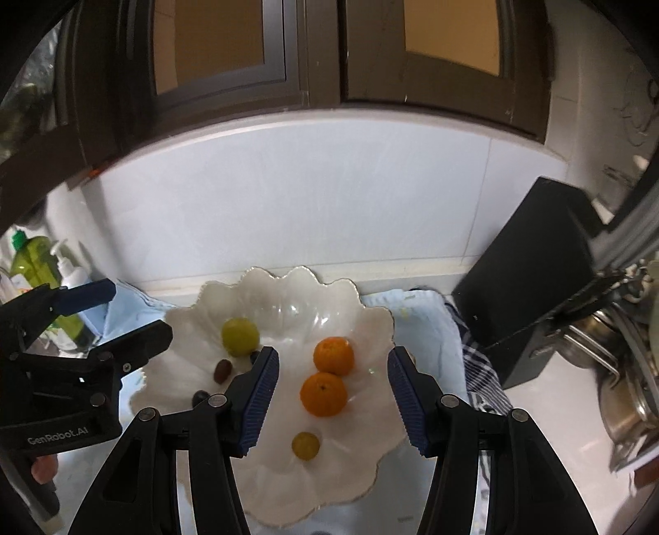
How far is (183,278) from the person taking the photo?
33.6 cm

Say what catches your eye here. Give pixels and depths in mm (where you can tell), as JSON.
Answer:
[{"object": "small yellow-green grape", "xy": [306, 446], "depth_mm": 197}, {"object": "green fruit", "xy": [240, 337], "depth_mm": 270}, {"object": "white scalloped plate", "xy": [288, 288], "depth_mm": 321}, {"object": "white tiled wall", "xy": [309, 197], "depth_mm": 277}, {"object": "black knife block", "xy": [531, 288], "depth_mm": 188}, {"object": "green bottle", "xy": [37, 263]}]

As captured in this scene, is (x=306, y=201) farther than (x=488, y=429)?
Yes

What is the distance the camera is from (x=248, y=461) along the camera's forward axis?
0.196m

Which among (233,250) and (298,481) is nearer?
(298,481)

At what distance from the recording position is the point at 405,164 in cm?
25.7

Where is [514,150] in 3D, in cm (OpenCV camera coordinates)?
(24.0, -17.6, 23.8)

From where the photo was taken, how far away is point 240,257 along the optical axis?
1.056ft

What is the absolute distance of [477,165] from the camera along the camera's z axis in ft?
0.840

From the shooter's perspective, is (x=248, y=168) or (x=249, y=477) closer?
(x=249, y=477)

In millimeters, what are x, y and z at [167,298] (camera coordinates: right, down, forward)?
(-260, 24, 338)

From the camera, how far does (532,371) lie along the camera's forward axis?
0.234m

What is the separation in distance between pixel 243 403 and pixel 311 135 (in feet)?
0.807

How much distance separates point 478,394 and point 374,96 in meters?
0.387

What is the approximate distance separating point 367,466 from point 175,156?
355 mm

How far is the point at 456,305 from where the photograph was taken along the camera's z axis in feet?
1.137

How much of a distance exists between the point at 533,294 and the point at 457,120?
24.0cm

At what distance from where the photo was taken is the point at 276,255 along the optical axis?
1.068 ft
